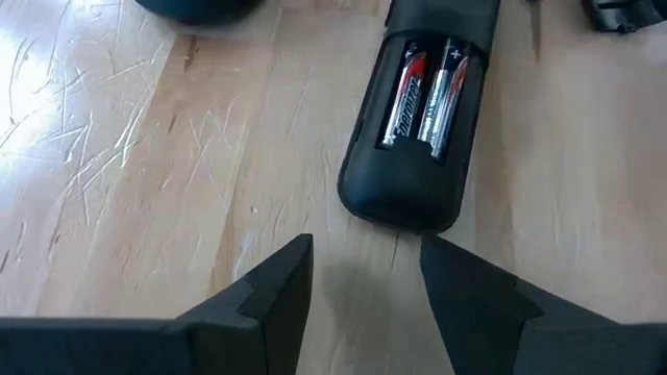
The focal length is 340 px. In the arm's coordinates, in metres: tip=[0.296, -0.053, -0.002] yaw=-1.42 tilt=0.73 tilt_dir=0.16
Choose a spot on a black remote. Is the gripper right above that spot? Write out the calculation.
Black remote: at (411, 156)
Spot straight below the gripper: (364, 255)
Gap right in the picture ≈ 0.014 m
Gap up in the picture ≈ 0.028 m
Picture right, in the arm's axes = (cos(yaw), sin(yaw)) = (cos(-1.42), sin(-1.42)) = (0.150, -0.989)
Picture up, in the arm's axes = (-sin(yaw), cos(yaw)) = (0.989, 0.150)
Move = gap right × picture right + gap up × picture up = 0.014 × (0.150, -0.989) + 0.028 × (0.989, 0.150) = (0.030, -0.010) m
Goal = tip + move = (0.296, -0.053) + (0.030, -0.010) = (0.326, -0.063) m
Distance to move = √(0.030² + (-0.010)²) = 0.032 m
Lined up (within 0.02 m)? 0.032 ≥ 0.02, so no
